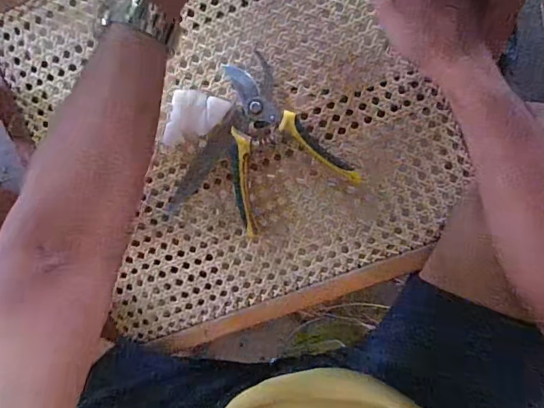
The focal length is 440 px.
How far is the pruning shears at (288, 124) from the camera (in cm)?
48.1
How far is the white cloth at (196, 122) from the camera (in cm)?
48.8
